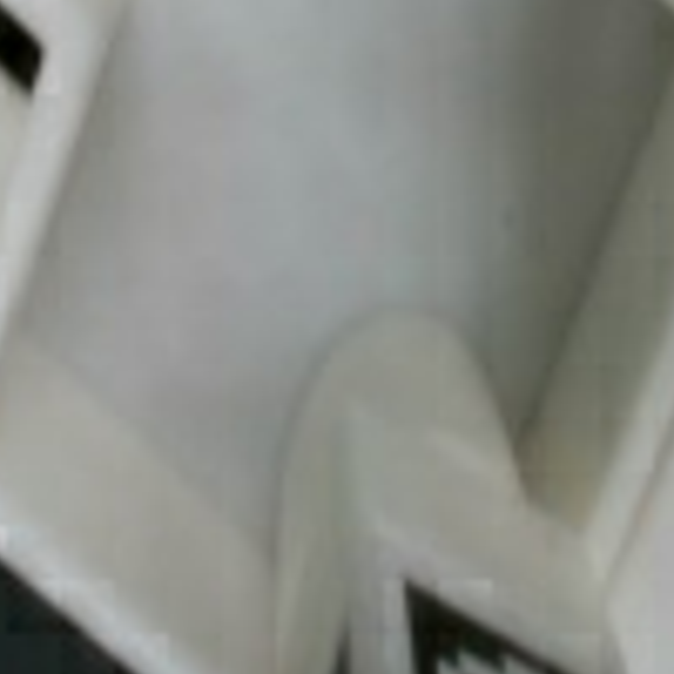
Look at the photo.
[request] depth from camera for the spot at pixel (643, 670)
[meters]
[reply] 0.128 m
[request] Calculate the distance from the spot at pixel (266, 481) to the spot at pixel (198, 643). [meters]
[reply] 0.024 m
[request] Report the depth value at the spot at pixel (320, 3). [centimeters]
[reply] 13.8 cm
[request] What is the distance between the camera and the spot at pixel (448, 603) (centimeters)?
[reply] 10.2 cm
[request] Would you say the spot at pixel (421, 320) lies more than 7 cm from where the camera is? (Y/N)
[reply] Y
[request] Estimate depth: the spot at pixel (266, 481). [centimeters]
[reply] 14.9 cm
